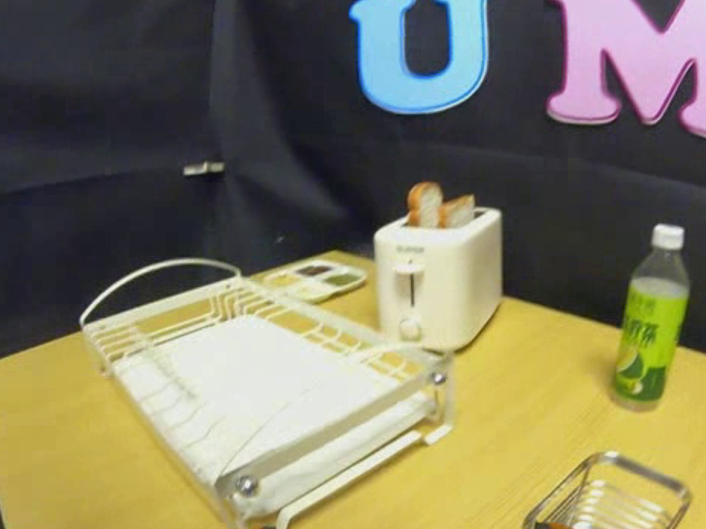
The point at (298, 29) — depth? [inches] 39.7 inches
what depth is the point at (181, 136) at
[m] 1.135 meters
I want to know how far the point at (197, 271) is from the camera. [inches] 48.1 inches
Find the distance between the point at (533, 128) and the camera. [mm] 720 millimeters
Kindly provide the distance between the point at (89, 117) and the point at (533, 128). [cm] 90.1 centimeters
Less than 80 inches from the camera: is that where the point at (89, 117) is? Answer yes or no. Yes
